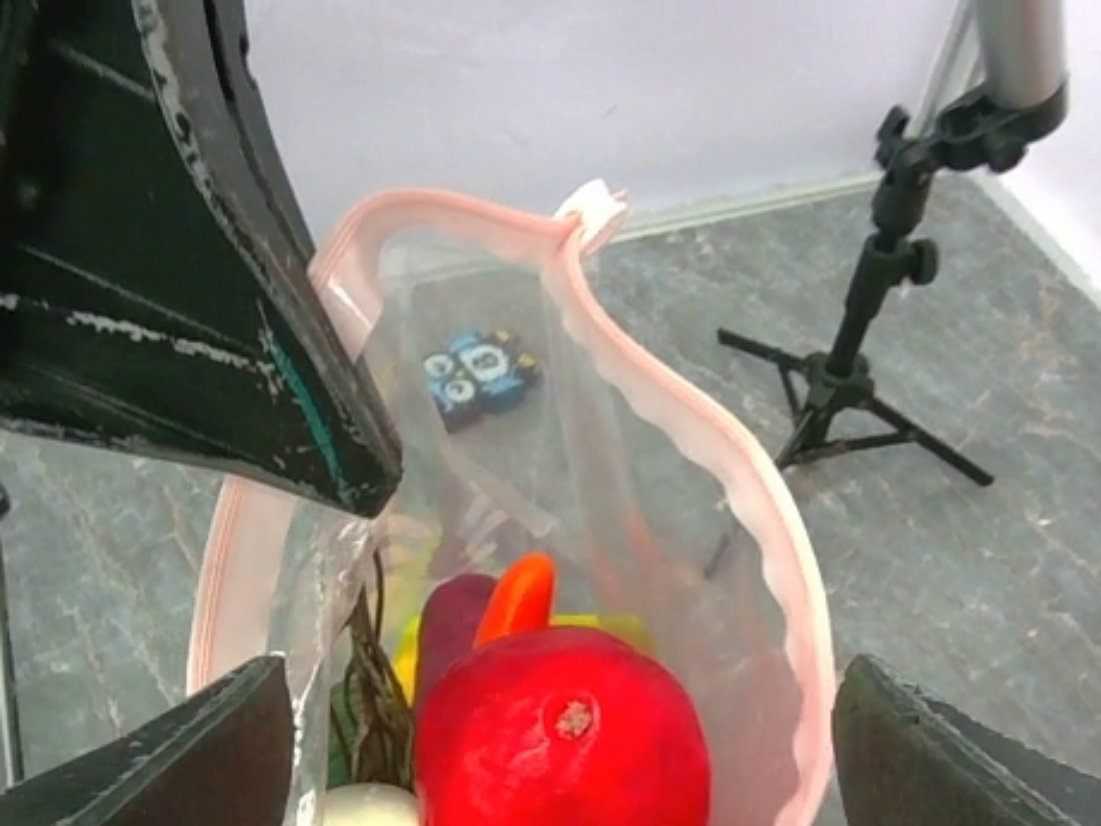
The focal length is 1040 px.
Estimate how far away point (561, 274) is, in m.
0.22
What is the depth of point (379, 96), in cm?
65.0
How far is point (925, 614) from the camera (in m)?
0.55
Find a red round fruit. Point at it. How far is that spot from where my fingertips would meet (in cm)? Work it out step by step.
Where the fingertips would meet: at (563, 675), depth ~ 15.0 cm
Red round fruit: at (561, 764), depth ~ 21.7 cm
Forward = object depth - fingertip depth = 21.7 - 15.0 = 6.7 cm
Right of the fingertips ~ -0.1 cm
Down from the fingertips ~ 2.6 cm
Straight-line distance = sqrt(forward**2 + right**2 + down**2) = sqrt(6.7**2 + (-0.1)**2 + 2.6**2) = 7.2 cm
